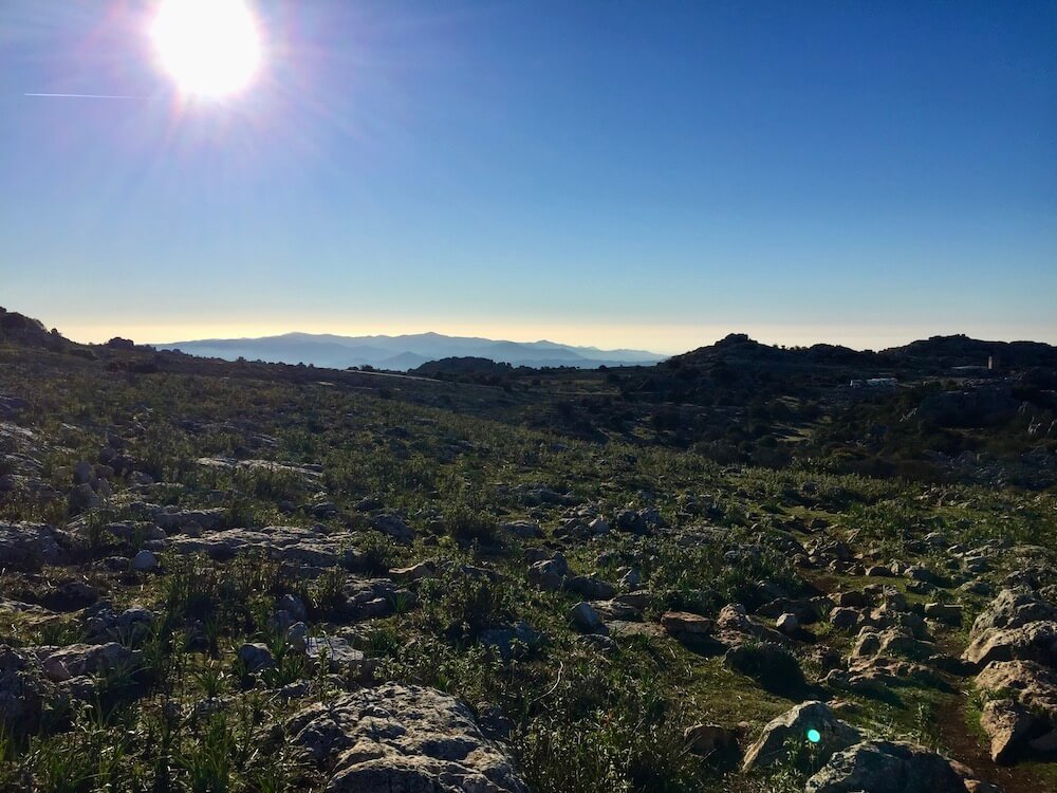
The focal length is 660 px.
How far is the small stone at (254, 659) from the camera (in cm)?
534.8
